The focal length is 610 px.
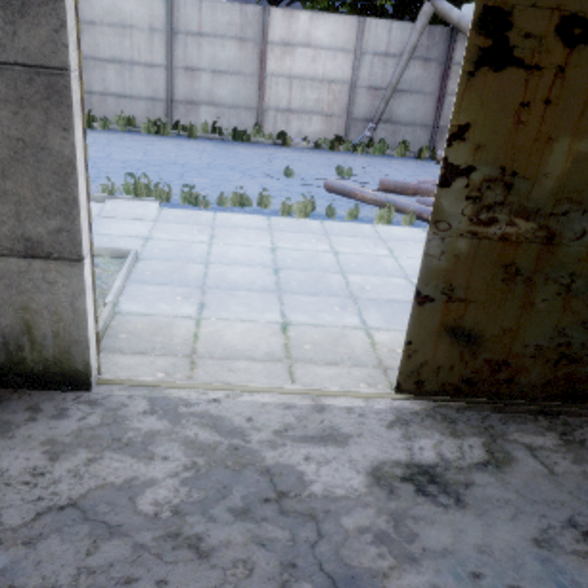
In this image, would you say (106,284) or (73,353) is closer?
(73,353)

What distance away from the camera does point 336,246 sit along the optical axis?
10.6m

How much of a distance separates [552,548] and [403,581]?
1.16 meters

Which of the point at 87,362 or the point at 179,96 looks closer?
the point at 87,362

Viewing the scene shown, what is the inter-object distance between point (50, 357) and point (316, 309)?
3.62 metres

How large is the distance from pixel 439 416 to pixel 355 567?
214cm

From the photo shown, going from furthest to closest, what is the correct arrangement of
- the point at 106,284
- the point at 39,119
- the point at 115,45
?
1. the point at 115,45
2. the point at 106,284
3. the point at 39,119

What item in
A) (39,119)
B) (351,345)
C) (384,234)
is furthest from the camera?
(384,234)

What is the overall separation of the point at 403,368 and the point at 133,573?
312 centimetres

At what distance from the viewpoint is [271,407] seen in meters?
5.33

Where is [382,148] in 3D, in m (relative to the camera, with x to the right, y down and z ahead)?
(2.80, -4.48, 20.66)

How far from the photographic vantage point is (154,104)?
67.5ft

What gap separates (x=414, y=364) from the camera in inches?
222

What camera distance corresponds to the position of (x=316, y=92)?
20.9 metres

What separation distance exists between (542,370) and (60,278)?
14.3ft

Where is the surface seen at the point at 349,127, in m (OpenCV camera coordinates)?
(1.79, -5.27, 21.24)

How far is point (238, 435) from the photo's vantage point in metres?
4.86

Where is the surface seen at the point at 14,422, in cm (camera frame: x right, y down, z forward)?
(-222, 103, 472)

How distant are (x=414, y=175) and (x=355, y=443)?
13.9 meters

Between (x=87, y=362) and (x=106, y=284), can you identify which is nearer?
(x=87, y=362)

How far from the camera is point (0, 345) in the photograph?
16.5 feet

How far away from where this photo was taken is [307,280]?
8.82 metres

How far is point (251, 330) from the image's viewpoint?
23.1ft
